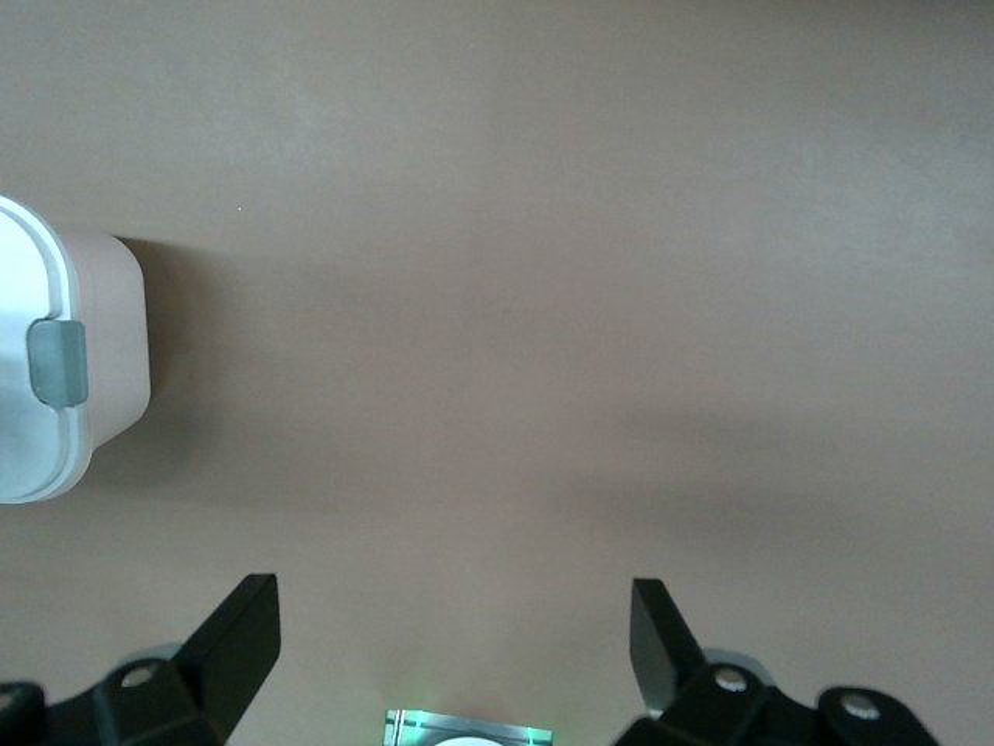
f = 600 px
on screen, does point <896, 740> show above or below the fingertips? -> Below
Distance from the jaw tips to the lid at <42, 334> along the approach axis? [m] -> About 0.277 m
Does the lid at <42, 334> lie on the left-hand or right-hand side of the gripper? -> Left
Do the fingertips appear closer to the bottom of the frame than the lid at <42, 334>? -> Yes
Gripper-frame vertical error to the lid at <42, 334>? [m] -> 0.058 m up
